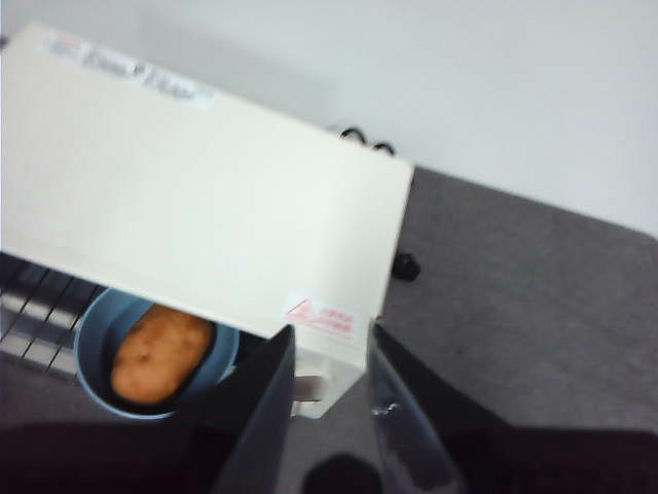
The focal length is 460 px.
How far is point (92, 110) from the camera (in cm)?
36.9
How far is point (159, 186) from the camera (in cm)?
35.0
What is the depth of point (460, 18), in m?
0.526
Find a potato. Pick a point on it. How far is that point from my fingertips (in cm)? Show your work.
Where the fingertips would meet: pixel (336, 335), depth ≈ 13.4 cm
Potato: pixel (156, 355), depth ≈ 35.5 cm
Forward = object depth − fingertip depth = 35.5 − 13.4 = 22.1 cm
Right of the fingertips ≈ -13.8 cm
Down from the fingertips ≈ 5.8 cm
Total distance = √(forward² + right² + down²) = √(22.1² + (-13.8)² + 5.8²) = 26.7 cm
